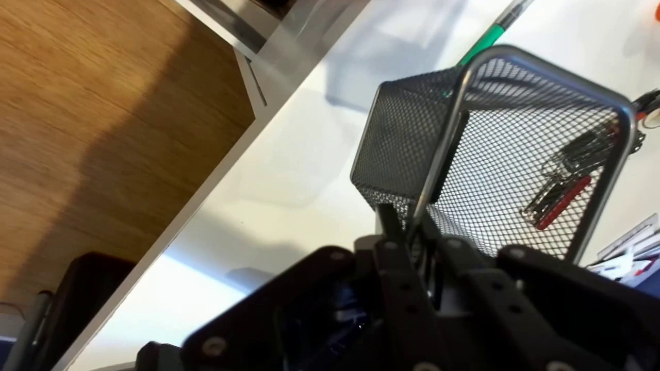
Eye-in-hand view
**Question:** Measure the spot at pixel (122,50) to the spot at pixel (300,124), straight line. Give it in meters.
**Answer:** around 0.796 meters

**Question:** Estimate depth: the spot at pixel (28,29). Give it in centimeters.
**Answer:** around 83.7 centimeters

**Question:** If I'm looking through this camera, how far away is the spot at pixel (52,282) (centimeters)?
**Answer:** around 120.5 centimeters

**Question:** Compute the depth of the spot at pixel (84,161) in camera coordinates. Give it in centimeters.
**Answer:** around 102.6 centimeters

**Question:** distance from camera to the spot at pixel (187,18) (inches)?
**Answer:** around 36.0 inches

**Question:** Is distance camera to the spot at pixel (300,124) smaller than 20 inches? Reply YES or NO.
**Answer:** YES

